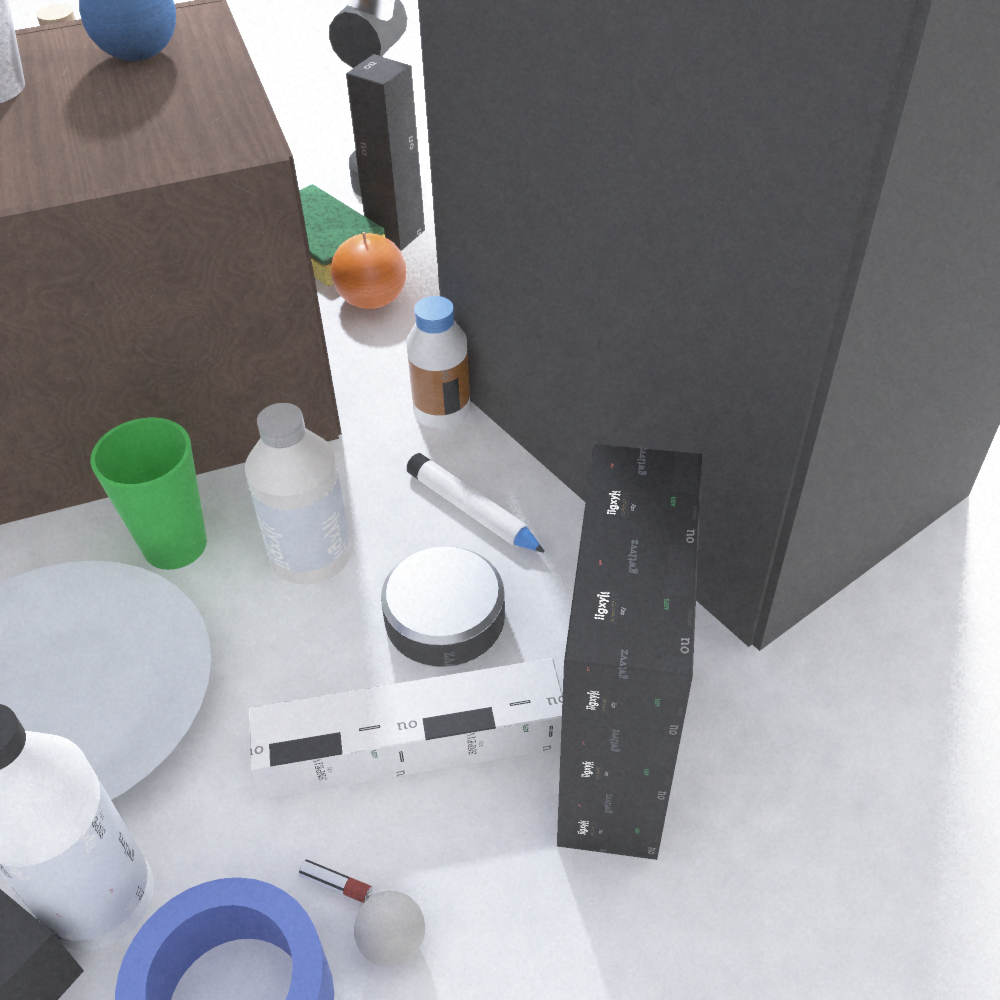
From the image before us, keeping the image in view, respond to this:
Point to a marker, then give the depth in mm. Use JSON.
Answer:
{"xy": [472, 502], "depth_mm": 845}

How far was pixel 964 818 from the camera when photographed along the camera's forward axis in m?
0.685

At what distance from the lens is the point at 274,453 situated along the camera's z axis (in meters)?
0.740

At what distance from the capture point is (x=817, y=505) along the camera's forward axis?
0.678 m

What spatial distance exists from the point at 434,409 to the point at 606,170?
0.307 m

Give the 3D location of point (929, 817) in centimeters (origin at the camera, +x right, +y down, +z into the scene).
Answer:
(26.3, 19.5, 68.6)

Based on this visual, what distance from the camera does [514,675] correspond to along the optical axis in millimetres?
714

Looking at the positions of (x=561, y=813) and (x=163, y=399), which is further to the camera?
(x=163, y=399)

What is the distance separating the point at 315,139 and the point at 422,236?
227mm

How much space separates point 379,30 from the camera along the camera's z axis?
101.7 cm

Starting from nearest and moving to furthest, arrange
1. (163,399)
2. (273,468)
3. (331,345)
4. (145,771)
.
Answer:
1. (145,771)
2. (273,468)
3. (163,399)
4. (331,345)

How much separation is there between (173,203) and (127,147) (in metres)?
0.060

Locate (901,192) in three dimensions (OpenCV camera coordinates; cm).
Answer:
(18.5, -14.1, 51.5)

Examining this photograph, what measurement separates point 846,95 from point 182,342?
0.495m

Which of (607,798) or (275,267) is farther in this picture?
(275,267)

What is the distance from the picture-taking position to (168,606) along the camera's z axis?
0.783 metres

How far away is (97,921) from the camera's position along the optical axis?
620 mm

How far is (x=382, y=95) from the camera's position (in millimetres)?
973
